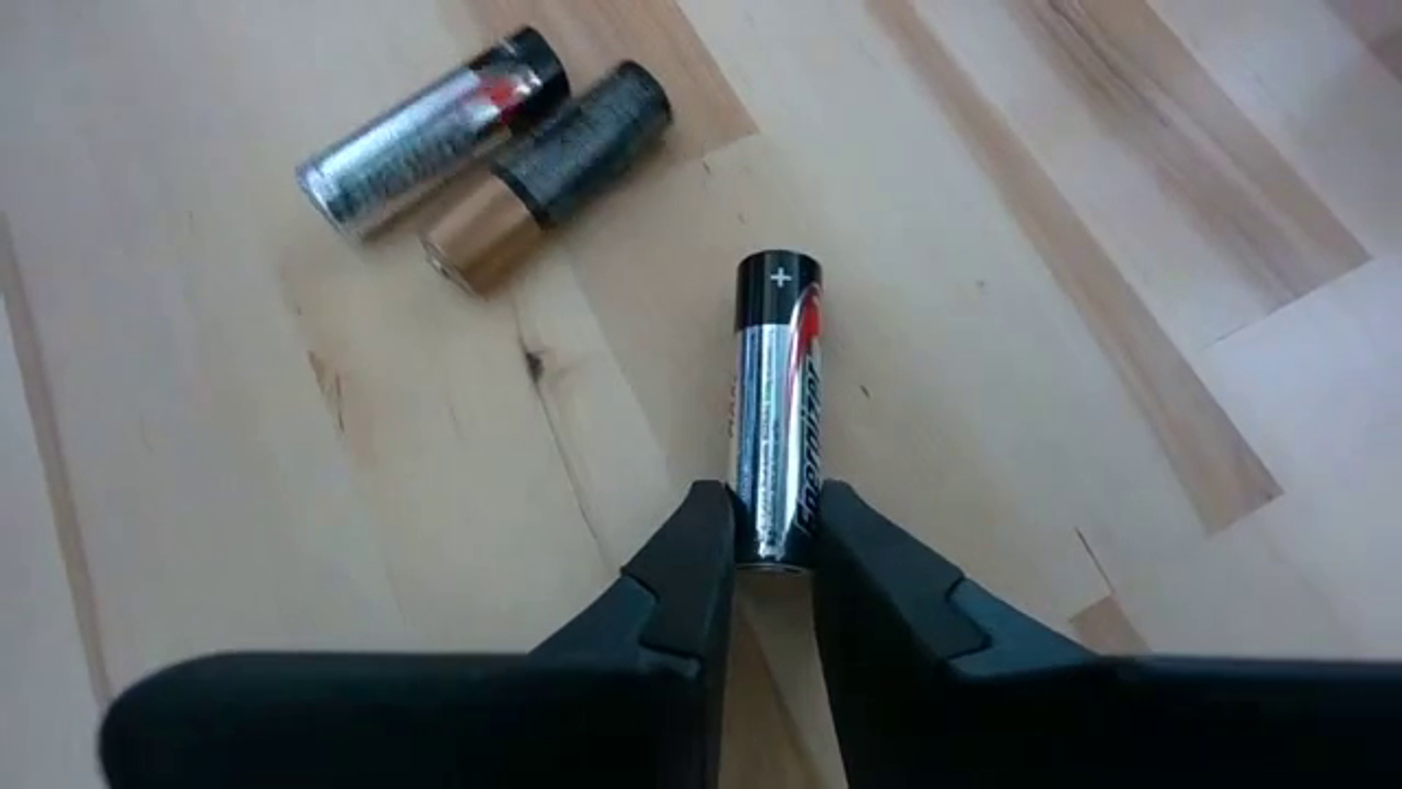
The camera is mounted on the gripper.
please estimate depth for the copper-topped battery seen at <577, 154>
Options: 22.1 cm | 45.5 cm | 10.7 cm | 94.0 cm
10.7 cm
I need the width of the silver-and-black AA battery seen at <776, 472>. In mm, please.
12 mm
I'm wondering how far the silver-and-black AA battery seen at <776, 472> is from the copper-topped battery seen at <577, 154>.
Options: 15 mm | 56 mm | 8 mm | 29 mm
56 mm
